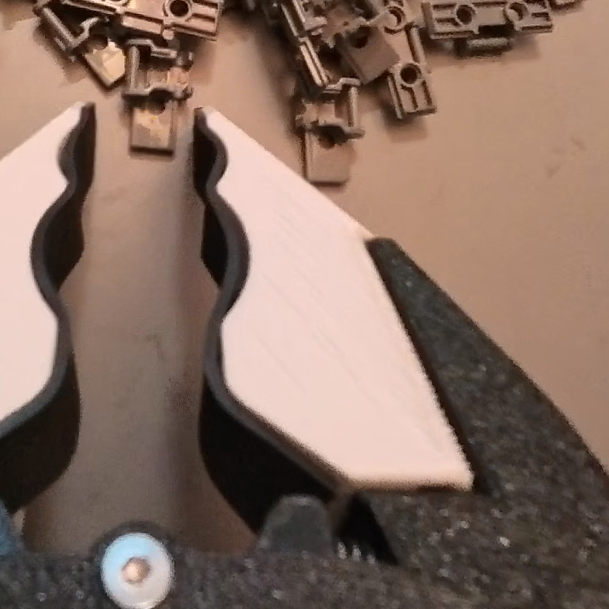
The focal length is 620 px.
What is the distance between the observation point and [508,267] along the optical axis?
0.602 ft

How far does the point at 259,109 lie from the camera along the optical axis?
15.9cm

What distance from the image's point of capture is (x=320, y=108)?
0.161 metres

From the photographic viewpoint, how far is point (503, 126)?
18.5cm

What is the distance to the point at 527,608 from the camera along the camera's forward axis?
66 millimetres

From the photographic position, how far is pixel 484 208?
0.182 metres

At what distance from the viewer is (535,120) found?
0.621ft

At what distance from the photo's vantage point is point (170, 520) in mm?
149

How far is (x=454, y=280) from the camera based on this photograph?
177 millimetres
